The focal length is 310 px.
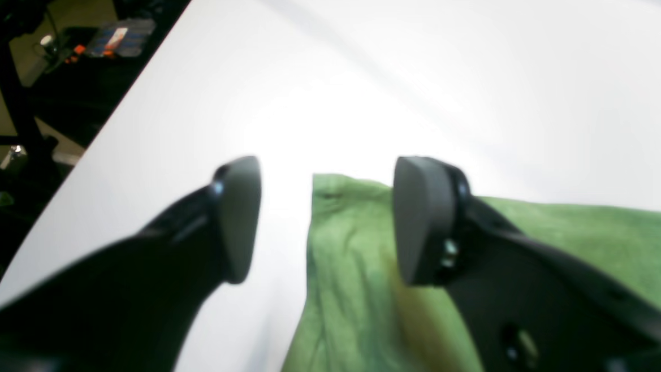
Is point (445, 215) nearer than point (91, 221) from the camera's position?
Yes

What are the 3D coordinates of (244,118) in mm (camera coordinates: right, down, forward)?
(-73, -58, 264)

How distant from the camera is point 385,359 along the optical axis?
0.521ft

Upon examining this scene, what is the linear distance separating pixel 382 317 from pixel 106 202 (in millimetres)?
234

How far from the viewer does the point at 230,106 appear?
0.901ft

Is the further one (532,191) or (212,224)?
(532,191)

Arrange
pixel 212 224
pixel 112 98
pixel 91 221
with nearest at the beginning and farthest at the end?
pixel 212 224
pixel 91 221
pixel 112 98

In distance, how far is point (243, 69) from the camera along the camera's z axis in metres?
0.296

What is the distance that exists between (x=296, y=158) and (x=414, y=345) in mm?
148

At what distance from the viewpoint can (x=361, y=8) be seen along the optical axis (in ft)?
1.006

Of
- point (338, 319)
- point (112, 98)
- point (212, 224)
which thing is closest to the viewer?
point (212, 224)

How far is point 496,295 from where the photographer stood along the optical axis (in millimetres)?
71

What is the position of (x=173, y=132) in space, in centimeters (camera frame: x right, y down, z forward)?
(-13.9, -4.8, 27.3)

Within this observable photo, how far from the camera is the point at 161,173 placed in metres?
0.252

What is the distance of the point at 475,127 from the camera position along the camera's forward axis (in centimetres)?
21.8

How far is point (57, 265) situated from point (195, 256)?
0.235 m

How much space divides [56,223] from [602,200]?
0.391 m

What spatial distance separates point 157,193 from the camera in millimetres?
242

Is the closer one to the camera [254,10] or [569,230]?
[569,230]

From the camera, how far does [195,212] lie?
0.075m

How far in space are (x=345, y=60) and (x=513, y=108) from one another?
0.142m

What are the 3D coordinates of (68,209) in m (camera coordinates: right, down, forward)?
(-0.217, 0.020, 0.252)

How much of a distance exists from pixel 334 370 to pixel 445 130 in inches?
6.74
